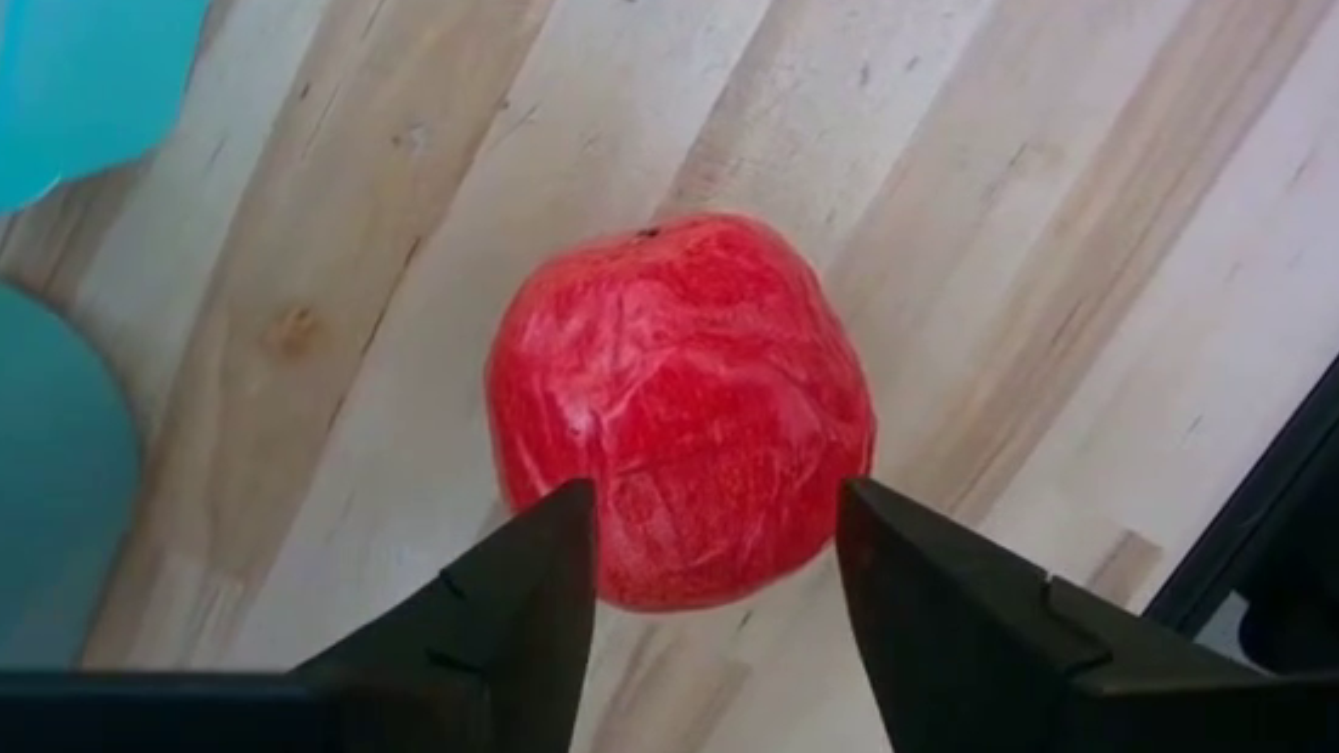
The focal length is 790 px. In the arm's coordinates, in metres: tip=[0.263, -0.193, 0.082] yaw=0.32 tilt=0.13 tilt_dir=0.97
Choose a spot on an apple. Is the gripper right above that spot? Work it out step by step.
Apple: at (679, 411)
Going straight down, the gripper lands at: (703, 451)
Gap right in the image ≈ -0.004 m
Gap up in the image ≈ 0.007 m
Image right, in the arm's axes = (cos(yaw), sin(yaw)) = (cos(0.32), sin(0.32)) = (0.949, 0.315)
Image up, in the arm's axes = (-sin(yaw), cos(yaw)) = (-0.315, 0.949)
Move = gap right * image right + gap up * image up = -0.004 * (0.949, 0.315) + 0.007 * (-0.315, 0.949) = (-0.006, 0.005) m
Target = tip + move = (0.263, -0.193) + (-0.006, 0.005) = (0.257, -0.188) m
Length of the move = sqrt((-0.006)^2 + 0.005^2) = 0.008 m
Lined up (within 0.02 m)? 0.008 < 0.02, so yes
